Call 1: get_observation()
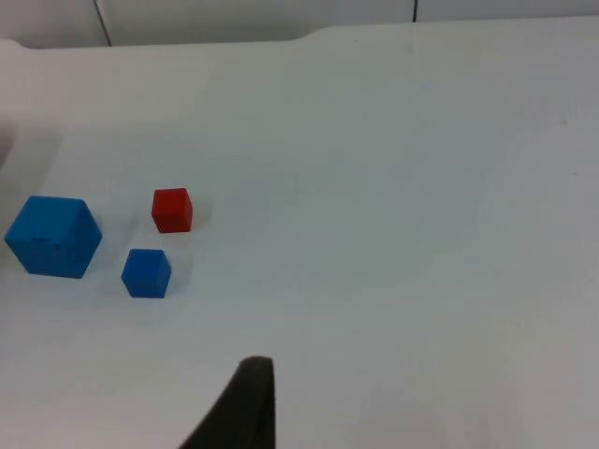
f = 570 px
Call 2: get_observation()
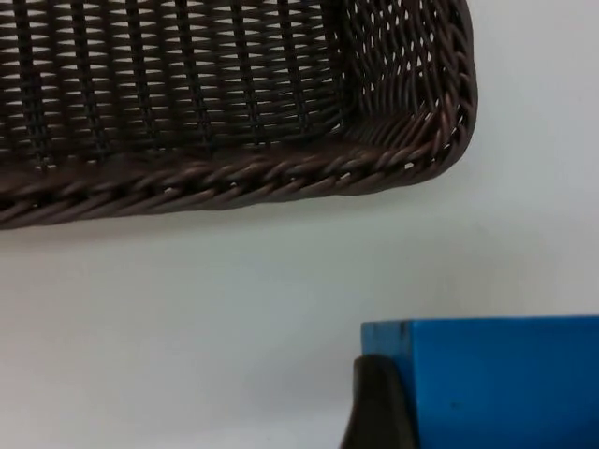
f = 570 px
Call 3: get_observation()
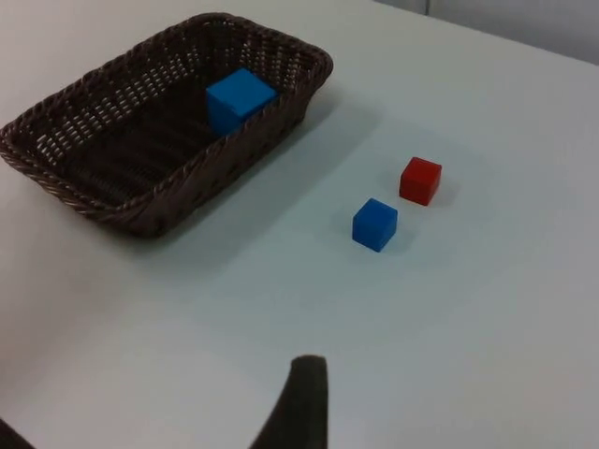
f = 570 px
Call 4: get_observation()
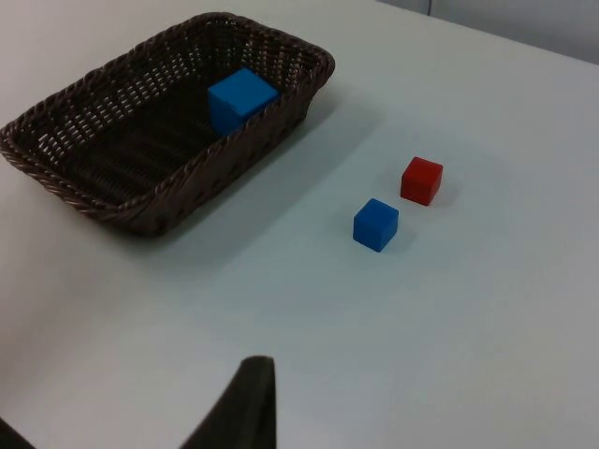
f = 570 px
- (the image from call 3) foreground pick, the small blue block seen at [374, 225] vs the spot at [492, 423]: spot at [492, 423]
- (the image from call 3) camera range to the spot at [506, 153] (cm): 58
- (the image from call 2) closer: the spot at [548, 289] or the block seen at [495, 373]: block seen at [495, 373]
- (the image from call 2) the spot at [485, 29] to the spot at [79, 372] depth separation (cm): 11
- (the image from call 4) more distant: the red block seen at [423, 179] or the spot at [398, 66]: spot at [398, 66]
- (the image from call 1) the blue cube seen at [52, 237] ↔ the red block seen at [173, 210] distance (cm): 10
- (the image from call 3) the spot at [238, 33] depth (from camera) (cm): 63
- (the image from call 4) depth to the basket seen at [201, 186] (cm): 50
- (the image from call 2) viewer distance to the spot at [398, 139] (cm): 29
